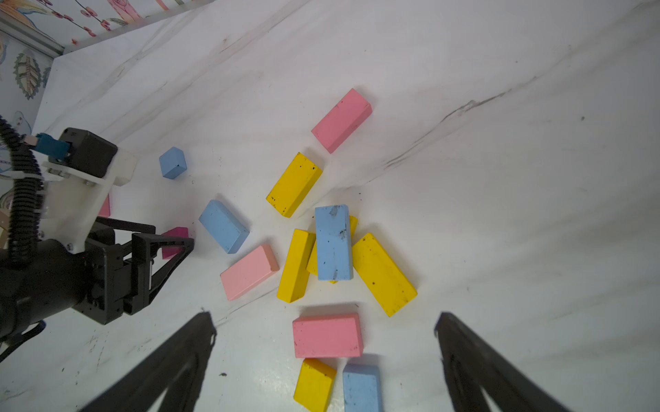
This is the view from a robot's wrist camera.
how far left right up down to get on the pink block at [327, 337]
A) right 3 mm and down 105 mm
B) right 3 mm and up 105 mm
A) right 3 mm and down 105 mm
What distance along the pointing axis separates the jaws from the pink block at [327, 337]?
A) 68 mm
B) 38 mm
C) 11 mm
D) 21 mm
A) 68 mm
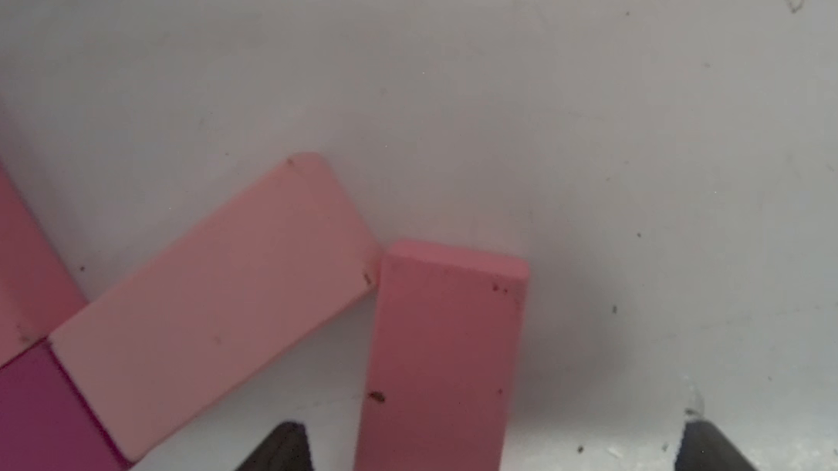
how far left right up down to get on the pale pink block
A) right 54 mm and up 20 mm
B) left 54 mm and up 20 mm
B) left 54 mm and up 20 mm
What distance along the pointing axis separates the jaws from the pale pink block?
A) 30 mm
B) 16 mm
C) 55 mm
B) 16 mm
